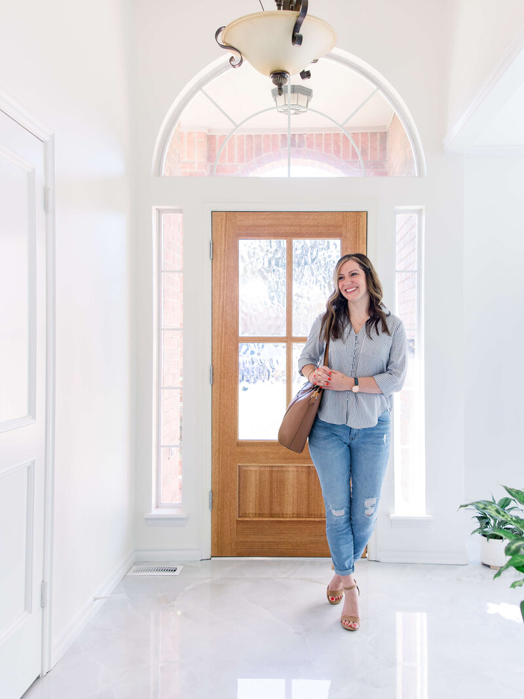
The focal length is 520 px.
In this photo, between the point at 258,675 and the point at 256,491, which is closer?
the point at 258,675

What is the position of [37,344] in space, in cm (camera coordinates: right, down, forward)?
(-77, -2, 179)

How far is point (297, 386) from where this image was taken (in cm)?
294

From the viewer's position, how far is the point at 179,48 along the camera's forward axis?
9.36 ft

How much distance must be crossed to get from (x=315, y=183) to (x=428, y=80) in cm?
82

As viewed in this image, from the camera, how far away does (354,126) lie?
2.91 meters

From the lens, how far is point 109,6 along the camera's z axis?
2.48m

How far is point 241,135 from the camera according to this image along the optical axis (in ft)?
9.57

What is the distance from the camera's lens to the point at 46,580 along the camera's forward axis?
184 cm

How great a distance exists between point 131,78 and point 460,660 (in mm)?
3110

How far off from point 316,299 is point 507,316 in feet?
4.06

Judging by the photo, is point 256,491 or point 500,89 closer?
point 500,89

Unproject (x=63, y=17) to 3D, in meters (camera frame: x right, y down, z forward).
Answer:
(-0.75, -1.25, 1.96)

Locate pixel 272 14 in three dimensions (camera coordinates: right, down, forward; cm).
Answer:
(3, -85, 133)

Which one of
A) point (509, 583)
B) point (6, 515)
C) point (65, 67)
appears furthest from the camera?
point (509, 583)

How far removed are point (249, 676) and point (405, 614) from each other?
30.9 inches

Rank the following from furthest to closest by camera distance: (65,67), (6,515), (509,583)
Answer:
(509,583)
(65,67)
(6,515)

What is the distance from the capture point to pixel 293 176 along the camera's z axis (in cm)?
290

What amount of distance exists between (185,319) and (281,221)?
0.76 meters

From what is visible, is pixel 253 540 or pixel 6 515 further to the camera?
pixel 253 540

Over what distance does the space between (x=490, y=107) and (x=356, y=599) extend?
7.20 ft

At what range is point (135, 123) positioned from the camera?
9.45ft

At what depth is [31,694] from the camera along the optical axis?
171 cm
